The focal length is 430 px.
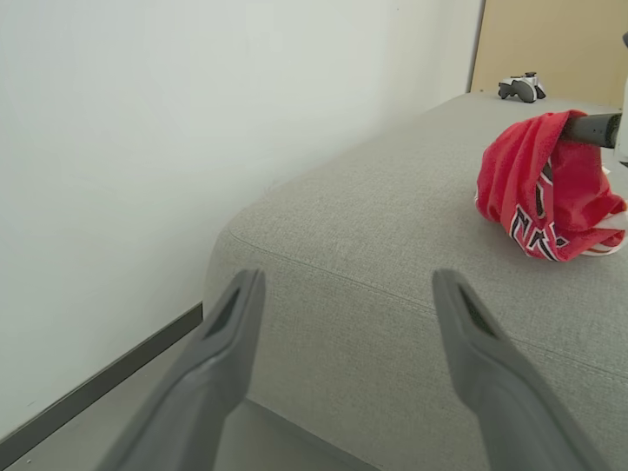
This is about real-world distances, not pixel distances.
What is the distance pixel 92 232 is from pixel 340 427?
0.460 m

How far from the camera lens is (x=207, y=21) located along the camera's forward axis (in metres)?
0.703

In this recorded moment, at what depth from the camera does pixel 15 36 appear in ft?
1.676

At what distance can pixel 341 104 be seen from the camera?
1102mm

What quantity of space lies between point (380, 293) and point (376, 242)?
6.3cm

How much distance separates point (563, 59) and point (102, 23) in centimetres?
202.8

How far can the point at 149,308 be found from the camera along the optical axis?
78.3 cm

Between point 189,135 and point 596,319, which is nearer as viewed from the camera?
point 596,319

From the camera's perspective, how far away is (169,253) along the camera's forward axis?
78.7 cm

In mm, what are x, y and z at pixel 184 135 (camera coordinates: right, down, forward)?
(-216, -168, 739)

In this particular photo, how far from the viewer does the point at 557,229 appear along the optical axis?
0.365m

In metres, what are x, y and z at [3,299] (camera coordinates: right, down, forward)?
(-0.407, 0.084, 0.580)

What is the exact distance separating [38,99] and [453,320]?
0.621m

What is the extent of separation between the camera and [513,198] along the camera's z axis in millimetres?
378

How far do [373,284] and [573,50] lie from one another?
6.716 ft

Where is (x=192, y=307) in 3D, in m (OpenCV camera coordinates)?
(-0.242, 0.144, 0.869)

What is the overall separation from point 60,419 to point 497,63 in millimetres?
2185

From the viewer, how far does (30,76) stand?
1.761 ft

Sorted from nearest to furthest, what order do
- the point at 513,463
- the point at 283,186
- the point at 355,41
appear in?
the point at 513,463
the point at 283,186
the point at 355,41

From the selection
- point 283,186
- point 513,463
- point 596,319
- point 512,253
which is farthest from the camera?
point 283,186

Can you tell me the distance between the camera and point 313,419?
1.653ft

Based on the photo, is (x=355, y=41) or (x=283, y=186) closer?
(x=283, y=186)

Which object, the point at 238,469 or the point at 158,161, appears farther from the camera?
the point at 158,161
